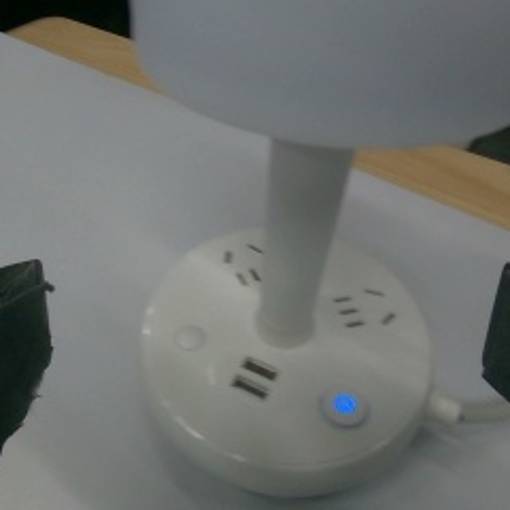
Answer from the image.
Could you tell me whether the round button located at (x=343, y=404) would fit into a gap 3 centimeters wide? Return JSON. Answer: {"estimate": true}
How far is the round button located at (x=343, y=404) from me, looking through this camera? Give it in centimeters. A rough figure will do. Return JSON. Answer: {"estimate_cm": 16}
